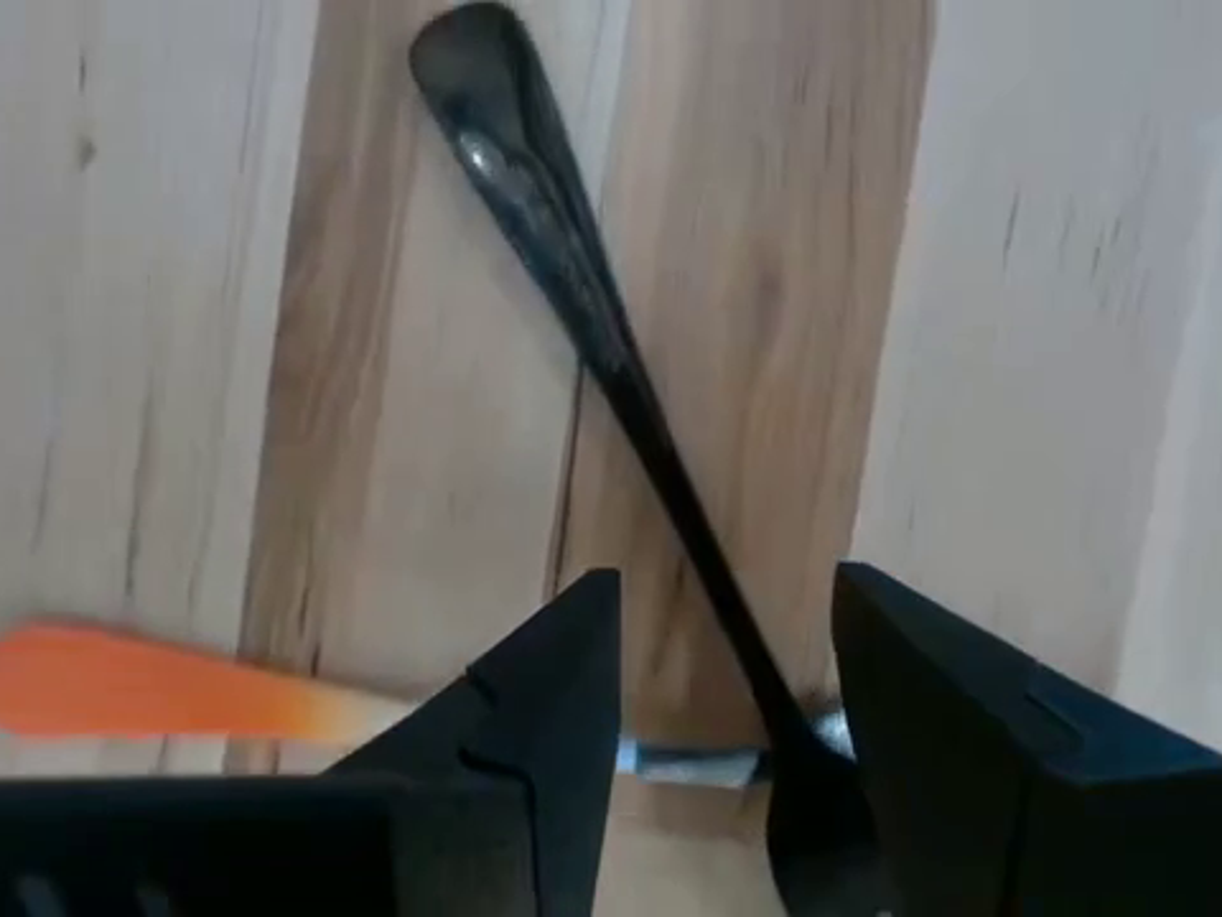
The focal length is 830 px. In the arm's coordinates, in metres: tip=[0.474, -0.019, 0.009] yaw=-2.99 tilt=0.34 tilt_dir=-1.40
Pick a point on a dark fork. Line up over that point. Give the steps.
Dark fork: at (474, 62)
Spot straight below the gripper: (723, 583)
Gap right in the image ≈ -0.036 m
Gap up in the image ≈ 0.074 m
Image right, in the arm's axes = (cos(yaw), sin(yaw)) = (cos(-2.99), sin(-2.99)) = (-0.989, -0.151)
Image up, in the arm's axes = (-sin(yaw), cos(yaw)) = (0.151, -0.989)
Move = gap right × image right + gap up × image up = -0.036 × (-0.989, -0.151) + 0.074 × (0.151, -0.989) = (0.047, -0.068) m
Goal = tip + move = (0.474, -0.019) + (0.047, -0.068) = (0.521, -0.087) m
Length of the move = √(0.047² + (-0.068)²) = 0.083 m
Lined up before moving (within 0.02 m)? 0.083 ≥ 0.02, so no
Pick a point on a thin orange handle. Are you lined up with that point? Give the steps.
Thin orange handle: at (72, 678)
Spot straight below the gripper: (723, 583)
Gap right in the image ≈ -0.097 m
Gap up in the image ≈ -0.014 m
Image right, in the arm's axes = (cos(yaw), sin(yaw)) = (cos(-2.99), sin(-2.99)) = (-0.989, -0.151)
Image up, in the arm's axes = (-sin(yaw), cos(yaw)) = (0.151, -0.989)
Move = gap right × image right + gap up × image up = -0.097 × (-0.989, -0.151) + (-0.014) × (0.151, -0.989) = (0.094, 0.028) m
Goal = tip + move = (0.474, -0.019) + (0.094, 0.028) = (0.568, 0.009) m
Length of the move = √(0.094² + 0.028²) = 0.098 m
Lined up (within 0.02 m)? 0.098 ≥ 0.02, so no
